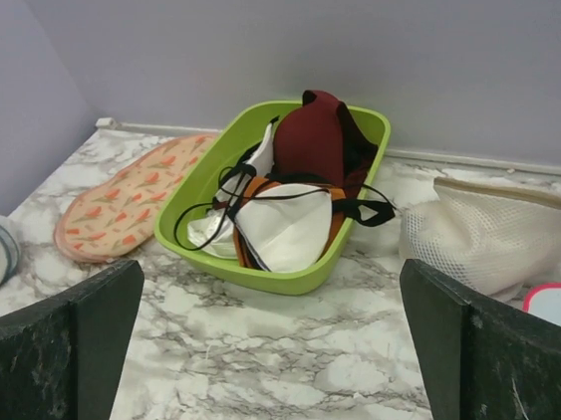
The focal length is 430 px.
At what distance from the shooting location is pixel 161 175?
788 millimetres

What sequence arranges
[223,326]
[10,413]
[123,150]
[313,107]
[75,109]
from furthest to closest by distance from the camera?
[75,109] → [123,150] → [313,107] → [223,326] → [10,413]

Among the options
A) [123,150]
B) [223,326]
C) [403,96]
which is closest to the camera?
[223,326]

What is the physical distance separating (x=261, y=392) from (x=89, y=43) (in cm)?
75.1

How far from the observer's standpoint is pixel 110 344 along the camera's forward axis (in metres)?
0.122

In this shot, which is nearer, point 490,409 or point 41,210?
point 490,409

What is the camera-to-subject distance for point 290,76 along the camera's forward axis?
73.6 centimetres

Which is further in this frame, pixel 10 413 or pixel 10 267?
pixel 10 267

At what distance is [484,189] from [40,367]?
1.549 ft

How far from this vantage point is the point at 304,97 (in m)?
0.670

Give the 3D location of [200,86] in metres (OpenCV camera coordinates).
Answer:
(-0.152, -0.238, 0.833)

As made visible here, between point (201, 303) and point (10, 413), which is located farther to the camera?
point (201, 303)

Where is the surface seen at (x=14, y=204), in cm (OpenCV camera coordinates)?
(-54.6, -1.1, 89.0)

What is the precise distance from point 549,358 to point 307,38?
67.2cm

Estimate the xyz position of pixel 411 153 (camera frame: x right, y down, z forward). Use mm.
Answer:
(222, -95, 730)

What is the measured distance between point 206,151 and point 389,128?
11.54 inches

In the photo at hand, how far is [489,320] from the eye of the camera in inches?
3.46

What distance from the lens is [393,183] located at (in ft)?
2.268

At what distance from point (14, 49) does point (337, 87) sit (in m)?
0.637

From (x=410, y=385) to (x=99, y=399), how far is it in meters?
0.428

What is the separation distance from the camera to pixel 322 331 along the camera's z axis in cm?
53.7

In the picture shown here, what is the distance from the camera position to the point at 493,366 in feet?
0.270

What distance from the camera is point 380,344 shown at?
20.08 inches
